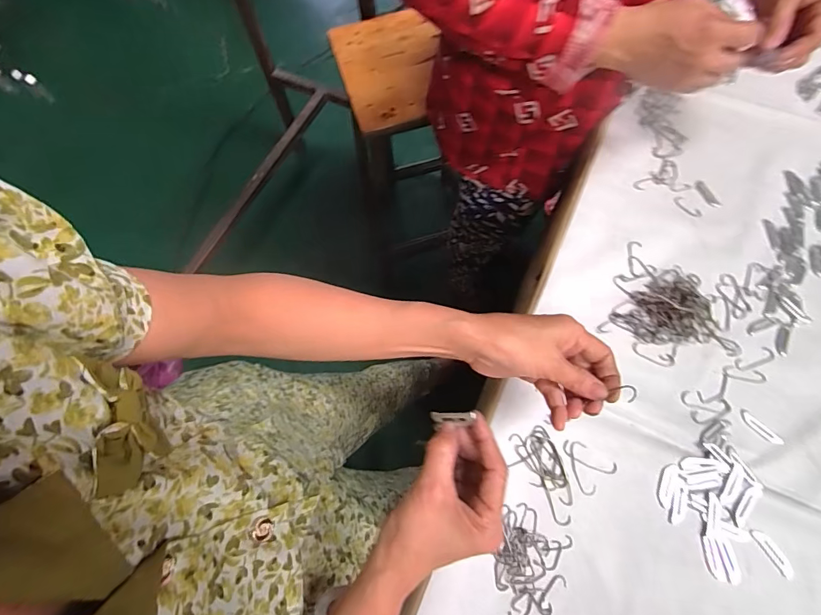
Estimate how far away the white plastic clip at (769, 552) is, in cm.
39.3
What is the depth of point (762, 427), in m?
0.435
